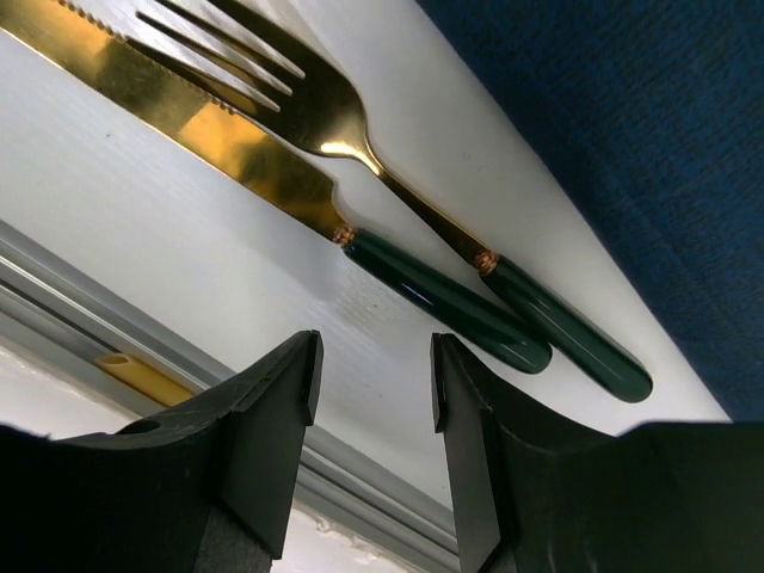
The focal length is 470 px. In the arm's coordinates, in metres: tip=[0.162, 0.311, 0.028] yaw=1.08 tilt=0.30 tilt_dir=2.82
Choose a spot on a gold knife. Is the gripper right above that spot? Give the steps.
Gold knife: at (204, 133)
Going straight down, the gripper lands at: (378, 313)
Error right in the picture ≈ -0.047 m
Error up in the picture ≈ 0.062 m
Picture right, in the arm's axes = (cos(yaw), sin(yaw)) = (cos(1.08), sin(1.08)) = (0.471, 0.882)
Picture up, in the arm's axes = (-sin(yaw), cos(yaw)) = (-0.882, 0.471)
Move = error right * picture right + error up * picture up = -0.047 * (0.471, 0.882) + 0.062 * (-0.882, 0.471) = (-0.077, -0.012) m
Goal = tip + move = (0.162, 0.311) + (-0.077, -0.012) = (0.085, 0.299) m
Length of the move = sqrt((-0.077)^2 + (-0.012)^2) = 0.078 m
Lined up (within 0.02 m)? 0.078 >= 0.02, so no
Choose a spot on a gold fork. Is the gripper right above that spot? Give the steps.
Gold fork: at (312, 108)
Going straight down, the gripper lands at: (378, 313)
Error right in the picture ≈ -0.017 m
Error up in the picture ≈ 0.069 m
Picture right, in the arm's axes = (cos(yaw), sin(yaw)) = (cos(1.08), sin(1.08)) = (0.471, 0.882)
Picture up, in the arm's axes = (-sin(yaw), cos(yaw)) = (-0.882, 0.471)
Move = error right * picture right + error up * picture up = -0.017 * (0.471, 0.882) + 0.069 * (-0.882, 0.471) = (-0.069, 0.018) m
Goal = tip + move = (0.162, 0.311) + (-0.069, 0.018) = (0.093, 0.329) m
Length of the move = sqrt((-0.069)^2 + 0.018^2) = 0.071 m
Lined up (within 0.02 m)? 0.071 >= 0.02, so no
